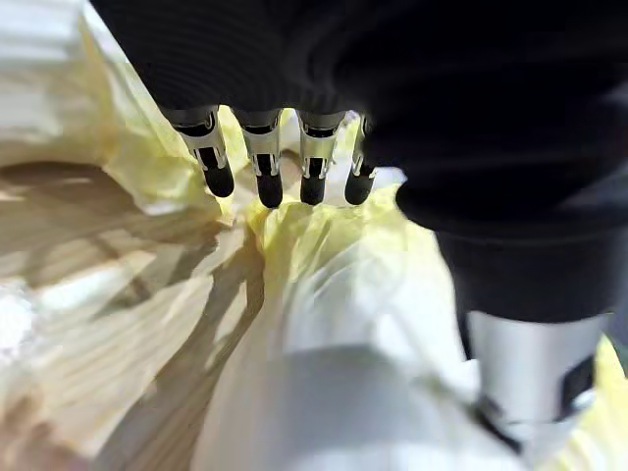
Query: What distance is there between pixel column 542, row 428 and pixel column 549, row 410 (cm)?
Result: 1.7
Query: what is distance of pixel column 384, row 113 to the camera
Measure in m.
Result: 0.054
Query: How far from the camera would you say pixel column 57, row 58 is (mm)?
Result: 147
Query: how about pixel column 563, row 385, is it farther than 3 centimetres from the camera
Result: yes
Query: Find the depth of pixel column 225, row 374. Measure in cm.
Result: 15.3
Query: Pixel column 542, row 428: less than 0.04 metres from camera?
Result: no
